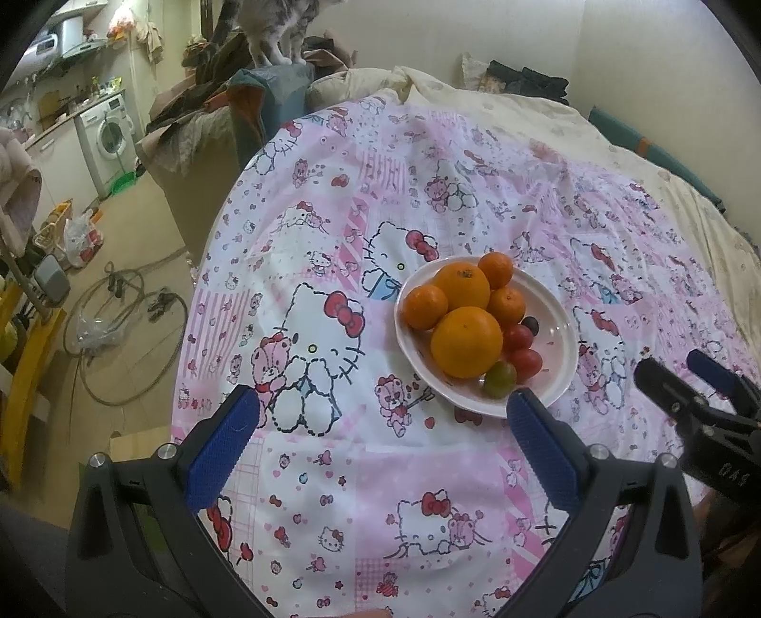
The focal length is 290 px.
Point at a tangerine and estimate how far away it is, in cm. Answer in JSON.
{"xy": [466, 342], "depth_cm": 23.2}
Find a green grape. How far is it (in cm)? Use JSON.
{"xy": [500, 378], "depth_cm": 23.6}
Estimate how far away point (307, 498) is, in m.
0.167
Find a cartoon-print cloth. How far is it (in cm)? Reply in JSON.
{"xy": [365, 492], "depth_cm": 18.0}
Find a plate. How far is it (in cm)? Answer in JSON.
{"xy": [556, 342], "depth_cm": 27.8}
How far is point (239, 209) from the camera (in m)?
0.337
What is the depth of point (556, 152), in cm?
53.5
